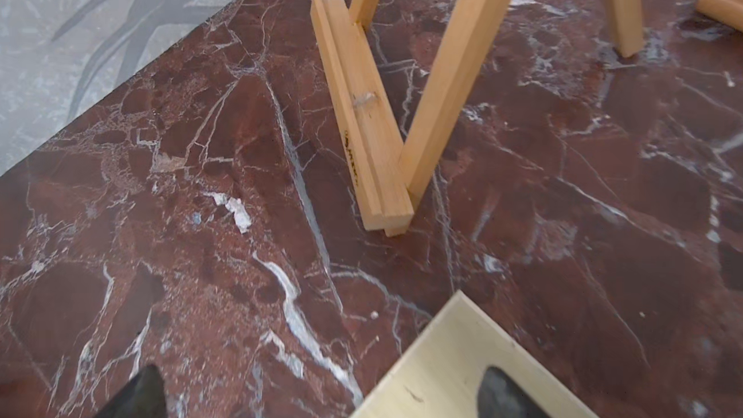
What's the straight-line gap from fingertip to the bare wooden easel @ (392, 168)? Answer in mm. Leave out the unit. 154
